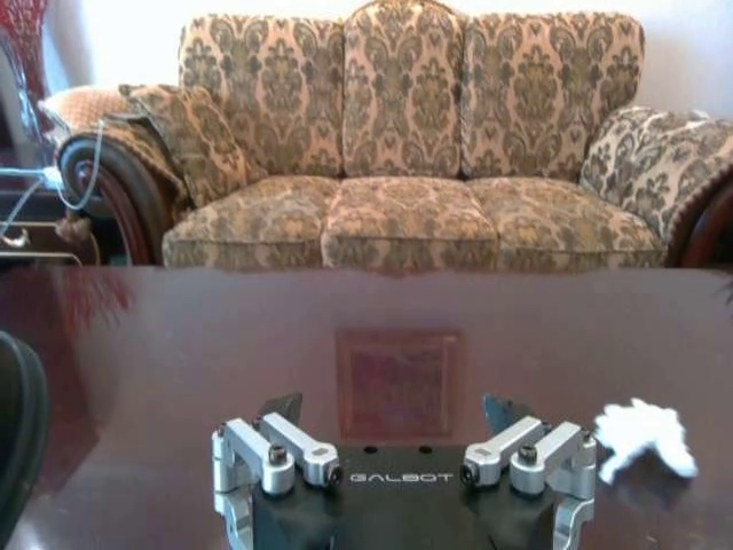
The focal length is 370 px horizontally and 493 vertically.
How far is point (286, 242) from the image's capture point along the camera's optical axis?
1.219 meters

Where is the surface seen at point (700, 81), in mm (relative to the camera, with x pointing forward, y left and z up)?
(1882, -1680, 753)

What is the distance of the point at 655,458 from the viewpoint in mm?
433

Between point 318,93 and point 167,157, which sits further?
point 318,93

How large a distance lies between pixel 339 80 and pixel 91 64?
4.656 feet

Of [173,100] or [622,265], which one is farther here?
[173,100]

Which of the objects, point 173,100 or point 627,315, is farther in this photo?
point 173,100

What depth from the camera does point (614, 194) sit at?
4.671ft

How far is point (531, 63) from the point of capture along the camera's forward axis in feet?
5.290

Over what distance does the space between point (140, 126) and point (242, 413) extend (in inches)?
46.77

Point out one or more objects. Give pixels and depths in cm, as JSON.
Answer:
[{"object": "white paper", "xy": [640, 435], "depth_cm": 42.0}]

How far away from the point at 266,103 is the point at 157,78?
73.6 cm

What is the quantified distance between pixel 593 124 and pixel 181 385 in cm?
179.3

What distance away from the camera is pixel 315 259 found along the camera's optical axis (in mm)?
1227

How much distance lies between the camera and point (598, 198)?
1.476m

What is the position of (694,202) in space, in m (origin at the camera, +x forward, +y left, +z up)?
(1.132, -0.996, 0.178)

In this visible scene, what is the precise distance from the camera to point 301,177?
1702 millimetres

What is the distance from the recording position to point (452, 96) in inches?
66.40
